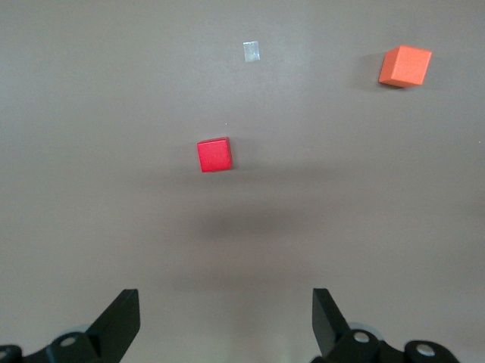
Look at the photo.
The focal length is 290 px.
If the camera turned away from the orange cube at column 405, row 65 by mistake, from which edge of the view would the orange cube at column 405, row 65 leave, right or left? Right.
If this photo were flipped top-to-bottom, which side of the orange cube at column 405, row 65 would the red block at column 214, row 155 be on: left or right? Left.
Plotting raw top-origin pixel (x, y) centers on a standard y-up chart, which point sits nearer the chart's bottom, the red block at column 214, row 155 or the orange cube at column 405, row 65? The orange cube.
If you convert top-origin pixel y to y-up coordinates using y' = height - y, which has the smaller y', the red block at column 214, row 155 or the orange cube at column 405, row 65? The red block.
